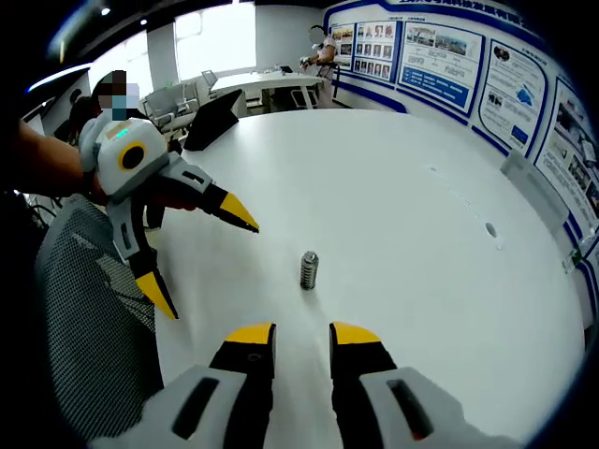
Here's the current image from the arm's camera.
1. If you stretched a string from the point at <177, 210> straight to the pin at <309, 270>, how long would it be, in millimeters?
~257 mm
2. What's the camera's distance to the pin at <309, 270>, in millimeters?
~182 mm
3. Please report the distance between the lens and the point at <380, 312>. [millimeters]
~192 mm
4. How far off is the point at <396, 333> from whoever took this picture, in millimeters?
~176 mm
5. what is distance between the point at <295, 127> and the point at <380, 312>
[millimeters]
~515 mm
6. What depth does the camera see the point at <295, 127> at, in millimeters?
~515 mm
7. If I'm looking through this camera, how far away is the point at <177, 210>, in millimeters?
~290 mm
